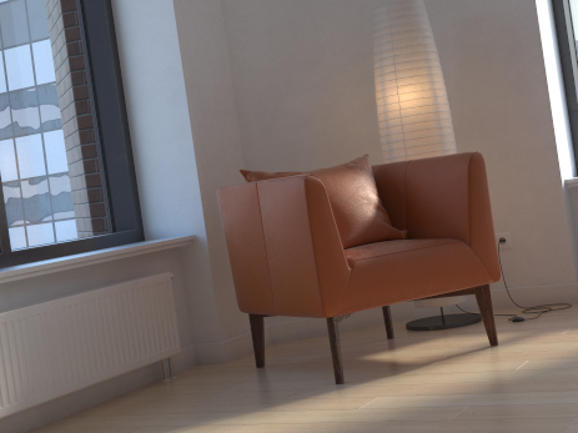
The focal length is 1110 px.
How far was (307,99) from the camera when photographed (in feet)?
18.3

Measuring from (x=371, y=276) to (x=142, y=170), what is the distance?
4.81ft

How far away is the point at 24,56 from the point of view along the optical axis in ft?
15.7

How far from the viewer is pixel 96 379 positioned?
4.30 metres

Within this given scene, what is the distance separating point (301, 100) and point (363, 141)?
0.39m

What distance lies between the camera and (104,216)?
17.0 feet

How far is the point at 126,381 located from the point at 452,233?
1483mm

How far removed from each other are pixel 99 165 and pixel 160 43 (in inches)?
25.4

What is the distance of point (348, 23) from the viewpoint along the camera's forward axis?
18.5 feet

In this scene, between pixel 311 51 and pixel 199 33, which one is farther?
pixel 311 51

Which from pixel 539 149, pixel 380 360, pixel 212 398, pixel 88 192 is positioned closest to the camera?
pixel 212 398

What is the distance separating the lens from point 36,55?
4859 millimetres

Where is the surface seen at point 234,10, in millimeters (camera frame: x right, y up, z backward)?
(-273, 1023, -5464)

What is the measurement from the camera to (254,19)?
5.50 meters

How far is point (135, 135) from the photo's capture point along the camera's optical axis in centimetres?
520

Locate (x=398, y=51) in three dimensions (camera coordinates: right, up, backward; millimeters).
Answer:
(512, 773, -5211)

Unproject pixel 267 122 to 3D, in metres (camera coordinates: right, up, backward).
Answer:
(-0.11, 0.47, -5.51)

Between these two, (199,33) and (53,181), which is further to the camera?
(199,33)

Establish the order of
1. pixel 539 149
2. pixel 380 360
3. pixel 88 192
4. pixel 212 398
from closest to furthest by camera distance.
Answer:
pixel 212 398, pixel 380 360, pixel 88 192, pixel 539 149

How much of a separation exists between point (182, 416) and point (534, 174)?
2.42 meters

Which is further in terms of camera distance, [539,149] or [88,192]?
[539,149]

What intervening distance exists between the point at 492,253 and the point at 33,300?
184 cm

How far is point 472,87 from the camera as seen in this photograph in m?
5.64
